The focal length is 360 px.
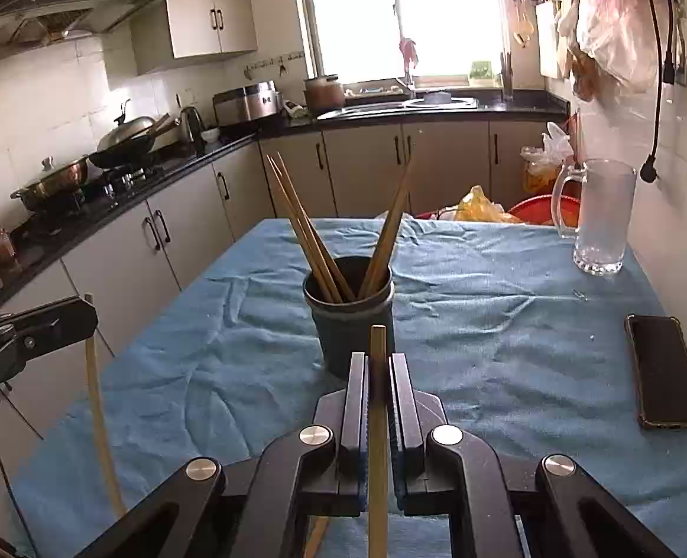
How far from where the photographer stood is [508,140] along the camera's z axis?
1287mm

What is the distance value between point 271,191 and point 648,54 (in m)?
1.73

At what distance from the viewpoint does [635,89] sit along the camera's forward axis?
0.43m

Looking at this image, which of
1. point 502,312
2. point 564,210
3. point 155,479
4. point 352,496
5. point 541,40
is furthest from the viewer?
point 541,40

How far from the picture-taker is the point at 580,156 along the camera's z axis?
40.24 inches

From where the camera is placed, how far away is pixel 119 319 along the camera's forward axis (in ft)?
3.41

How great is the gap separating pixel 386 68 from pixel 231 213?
4.099 feet

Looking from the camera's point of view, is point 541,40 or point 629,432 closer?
point 629,432

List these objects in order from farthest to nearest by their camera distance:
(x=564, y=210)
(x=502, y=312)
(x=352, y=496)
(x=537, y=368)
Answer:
(x=564, y=210), (x=502, y=312), (x=537, y=368), (x=352, y=496)

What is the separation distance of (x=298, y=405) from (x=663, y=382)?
14.65 inches

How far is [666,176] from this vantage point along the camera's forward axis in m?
0.45

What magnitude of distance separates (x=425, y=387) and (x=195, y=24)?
1.96 m

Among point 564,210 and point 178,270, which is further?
point 178,270

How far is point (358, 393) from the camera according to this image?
97 mm

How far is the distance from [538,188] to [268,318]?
3.644ft

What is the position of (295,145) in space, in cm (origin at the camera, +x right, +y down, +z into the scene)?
(-23.6, -63.1, 163.9)

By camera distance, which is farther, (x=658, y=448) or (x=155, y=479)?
(x=155, y=479)

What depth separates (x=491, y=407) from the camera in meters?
0.30

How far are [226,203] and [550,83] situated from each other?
1.65 meters

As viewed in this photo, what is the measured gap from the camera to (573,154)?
3.493 feet

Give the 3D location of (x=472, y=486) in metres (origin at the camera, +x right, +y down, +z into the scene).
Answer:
(0.025, 0.041, 0.060)

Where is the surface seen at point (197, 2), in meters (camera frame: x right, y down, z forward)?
(-0.795, -1.421, 1.366)

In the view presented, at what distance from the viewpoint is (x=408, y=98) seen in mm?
1748
